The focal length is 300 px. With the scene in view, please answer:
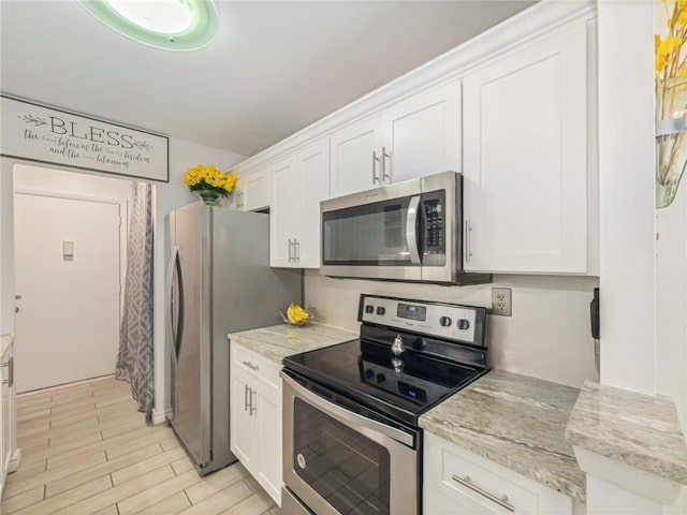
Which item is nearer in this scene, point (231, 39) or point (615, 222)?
point (615, 222)

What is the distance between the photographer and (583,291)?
1.20 metres

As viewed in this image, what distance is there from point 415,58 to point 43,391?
4.58 m

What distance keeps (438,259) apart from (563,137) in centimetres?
56

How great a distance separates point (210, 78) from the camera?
180 centimetres

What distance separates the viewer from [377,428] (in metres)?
1.07

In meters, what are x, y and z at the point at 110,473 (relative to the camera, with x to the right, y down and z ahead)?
(-1.53, 1.42, 2.00)

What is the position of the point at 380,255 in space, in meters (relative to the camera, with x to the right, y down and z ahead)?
(0.18, -0.01, 1.45)

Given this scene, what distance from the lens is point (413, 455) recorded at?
0.98 meters

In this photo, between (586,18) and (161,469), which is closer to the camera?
(586,18)

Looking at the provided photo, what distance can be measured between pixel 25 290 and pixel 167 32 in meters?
3.33

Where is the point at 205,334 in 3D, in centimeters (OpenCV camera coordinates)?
(-89, 50, 197)

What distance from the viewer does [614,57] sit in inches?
32.8

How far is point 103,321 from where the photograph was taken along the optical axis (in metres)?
3.61

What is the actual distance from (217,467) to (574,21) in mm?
2854

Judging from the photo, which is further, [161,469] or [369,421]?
[161,469]

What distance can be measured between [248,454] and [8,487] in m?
1.49

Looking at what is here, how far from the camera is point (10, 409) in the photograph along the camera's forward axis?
1.99 meters

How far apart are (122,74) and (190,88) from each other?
0.35 metres

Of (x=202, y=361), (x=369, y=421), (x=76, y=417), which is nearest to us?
(x=369, y=421)

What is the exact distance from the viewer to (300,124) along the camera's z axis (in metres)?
2.46

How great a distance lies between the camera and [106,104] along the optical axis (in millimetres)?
2100

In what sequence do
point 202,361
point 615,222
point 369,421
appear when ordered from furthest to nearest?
point 202,361 > point 369,421 > point 615,222
